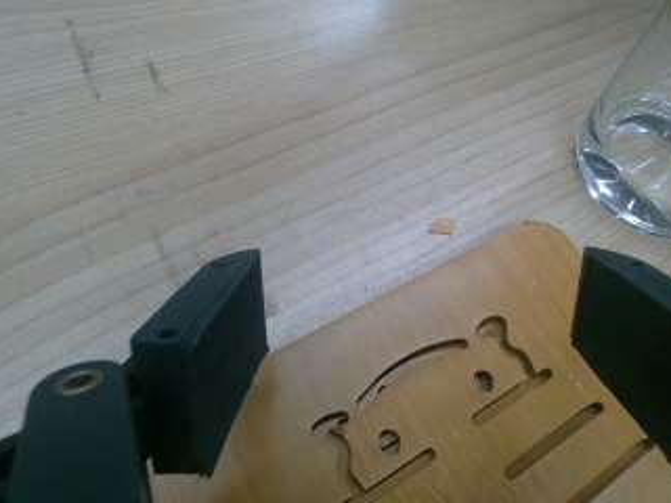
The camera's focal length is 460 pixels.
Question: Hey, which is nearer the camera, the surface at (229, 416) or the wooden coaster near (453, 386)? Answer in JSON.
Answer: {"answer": "surface at (229, 416)"}

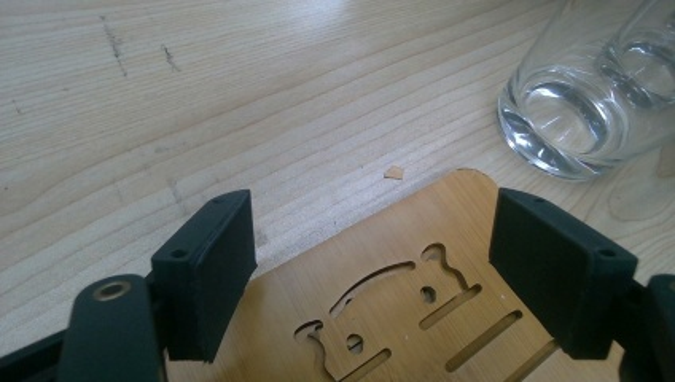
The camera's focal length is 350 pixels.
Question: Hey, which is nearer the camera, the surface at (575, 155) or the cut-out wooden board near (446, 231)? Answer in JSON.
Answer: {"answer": "cut-out wooden board near (446, 231)"}

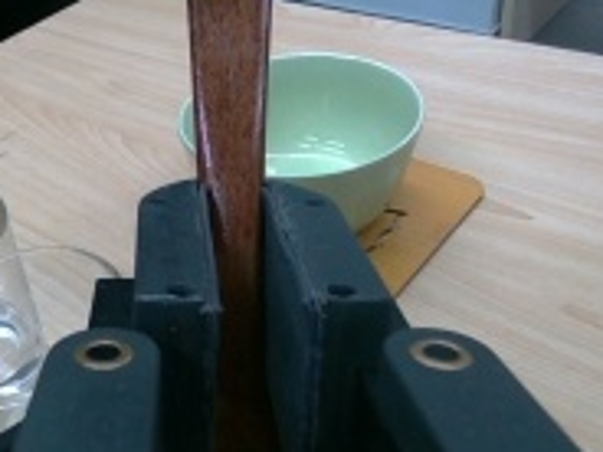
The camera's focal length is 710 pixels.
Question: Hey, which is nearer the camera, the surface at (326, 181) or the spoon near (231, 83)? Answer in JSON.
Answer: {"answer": "spoon near (231, 83)"}

